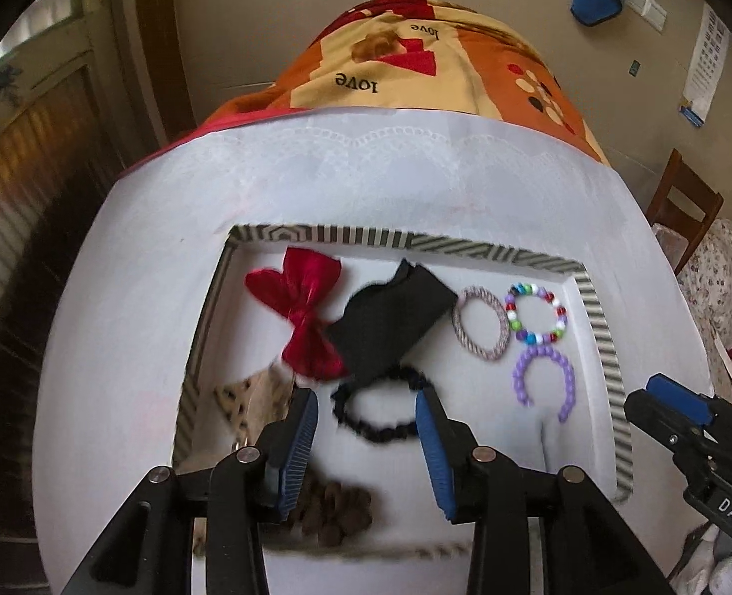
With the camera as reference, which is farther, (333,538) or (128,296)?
(128,296)

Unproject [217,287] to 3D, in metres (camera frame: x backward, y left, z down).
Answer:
(-0.208, 0.109, -0.009)

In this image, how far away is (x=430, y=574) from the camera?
13.7cm

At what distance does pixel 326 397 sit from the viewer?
199 millimetres

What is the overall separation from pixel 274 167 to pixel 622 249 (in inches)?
18.02

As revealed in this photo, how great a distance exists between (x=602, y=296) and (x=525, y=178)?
164mm

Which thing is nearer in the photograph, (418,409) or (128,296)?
(418,409)

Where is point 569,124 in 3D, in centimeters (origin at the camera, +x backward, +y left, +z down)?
(-37.2, -33.9, -29.9)

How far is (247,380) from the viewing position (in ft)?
0.647

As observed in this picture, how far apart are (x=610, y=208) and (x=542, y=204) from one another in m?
0.156

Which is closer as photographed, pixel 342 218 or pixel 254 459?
pixel 254 459

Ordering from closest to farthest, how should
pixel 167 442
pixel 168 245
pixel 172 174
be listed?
pixel 167 442 < pixel 168 245 < pixel 172 174

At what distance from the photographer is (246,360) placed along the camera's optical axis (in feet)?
0.680

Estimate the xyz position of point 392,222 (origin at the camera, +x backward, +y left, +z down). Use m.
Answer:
(-0.277, -0.024, -0.069)

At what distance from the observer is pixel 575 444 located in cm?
19.0

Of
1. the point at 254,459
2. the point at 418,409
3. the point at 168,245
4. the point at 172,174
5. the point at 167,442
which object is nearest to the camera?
the point at 254,459

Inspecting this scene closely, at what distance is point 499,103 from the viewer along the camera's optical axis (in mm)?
328

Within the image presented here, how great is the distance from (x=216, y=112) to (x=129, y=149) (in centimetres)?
29.9

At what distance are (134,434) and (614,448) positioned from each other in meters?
0.383

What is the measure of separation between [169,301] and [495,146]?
0.373 meters

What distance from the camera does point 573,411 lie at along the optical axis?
0.206 meters

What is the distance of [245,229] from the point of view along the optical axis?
23.3 centimetres

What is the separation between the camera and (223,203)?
27.2 centimetres
